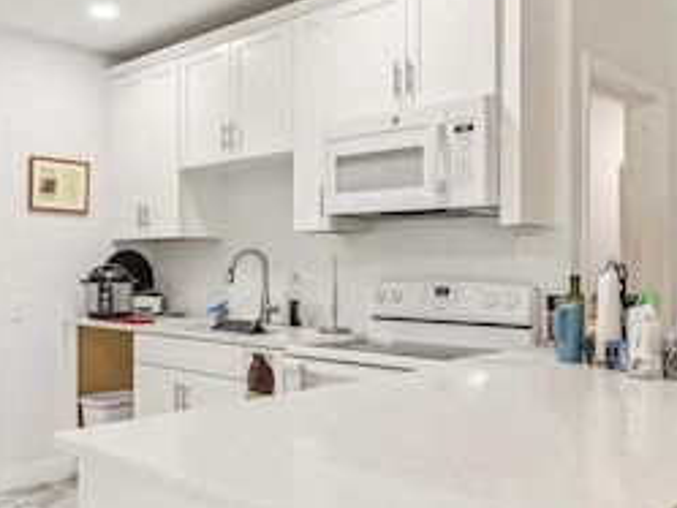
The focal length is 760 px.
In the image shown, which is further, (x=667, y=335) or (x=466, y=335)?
(x=466, y=335)

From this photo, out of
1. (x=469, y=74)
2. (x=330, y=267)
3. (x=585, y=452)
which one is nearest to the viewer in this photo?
(x=585, y=452)

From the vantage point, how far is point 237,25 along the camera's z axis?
12.7 ft

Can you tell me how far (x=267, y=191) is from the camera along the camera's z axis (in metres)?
4.27

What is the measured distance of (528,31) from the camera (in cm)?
301

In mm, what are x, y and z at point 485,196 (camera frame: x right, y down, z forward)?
(516, -209, 2989)

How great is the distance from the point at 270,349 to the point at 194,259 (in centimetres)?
137

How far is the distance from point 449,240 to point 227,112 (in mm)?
1320

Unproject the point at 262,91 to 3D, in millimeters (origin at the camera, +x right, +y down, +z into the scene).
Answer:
(-403, -807, 3805)

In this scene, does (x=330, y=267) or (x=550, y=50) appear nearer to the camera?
(x=550, y=50)

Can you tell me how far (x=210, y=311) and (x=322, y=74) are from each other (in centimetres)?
165

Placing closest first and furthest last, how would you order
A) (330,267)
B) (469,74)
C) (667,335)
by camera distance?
(667,335), (469,74), (330,267)

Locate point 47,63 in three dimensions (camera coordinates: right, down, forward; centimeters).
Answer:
(-173, -113, 432)

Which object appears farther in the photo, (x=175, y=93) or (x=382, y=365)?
(x=175, y=93)

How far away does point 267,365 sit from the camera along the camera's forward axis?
3.49 meters

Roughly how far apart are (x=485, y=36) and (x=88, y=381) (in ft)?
9.63

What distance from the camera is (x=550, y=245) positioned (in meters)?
3.28

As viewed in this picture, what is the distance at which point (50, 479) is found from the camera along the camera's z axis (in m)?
4.19

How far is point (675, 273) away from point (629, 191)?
435mm

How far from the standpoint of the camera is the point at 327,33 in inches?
138

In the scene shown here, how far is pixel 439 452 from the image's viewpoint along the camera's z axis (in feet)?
4.36

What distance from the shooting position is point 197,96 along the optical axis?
412cm

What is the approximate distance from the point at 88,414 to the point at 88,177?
4.70ft
